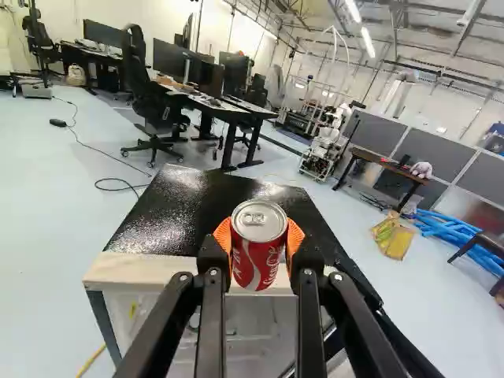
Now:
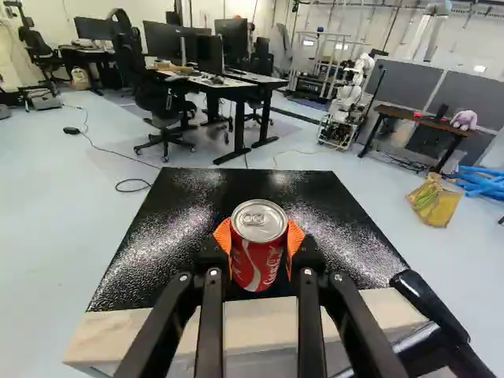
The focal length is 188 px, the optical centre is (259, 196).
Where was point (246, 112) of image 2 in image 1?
[237, 134]
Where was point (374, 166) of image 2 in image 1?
[346, 199]
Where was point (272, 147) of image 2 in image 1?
[257, 169]
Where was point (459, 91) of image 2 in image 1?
[419, 145]
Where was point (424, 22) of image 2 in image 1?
[395, 85]
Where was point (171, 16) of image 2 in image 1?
[179, 38]
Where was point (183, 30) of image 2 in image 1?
[189, 53]
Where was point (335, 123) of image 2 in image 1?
[315, 156]
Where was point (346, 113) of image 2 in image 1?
[325, 150]
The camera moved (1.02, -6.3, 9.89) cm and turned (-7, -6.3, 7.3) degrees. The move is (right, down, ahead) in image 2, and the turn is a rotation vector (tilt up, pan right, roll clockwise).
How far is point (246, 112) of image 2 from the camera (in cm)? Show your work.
Same point in image 1: (237, 134)
Lens distortion: small
Corrected for the turn = (237, 134) rotated by (7, 6.3, -7.3) degrees = (248, 110)
Parallax in x = 248 - 246 = 2 px, too small to triangulate
Depth ≈ 380.6 cm
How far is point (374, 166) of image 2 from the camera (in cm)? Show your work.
Same point in image 1: (346, 199)
Lens distortion: small
Corrected for the turn = (346, 199) rotated by (7, 6.3, -7.3) degrees = (372, 162)
Parallax in y = 162 - 166 = -4 px, too small to triangulate
Depth ≈ 254.2 cm
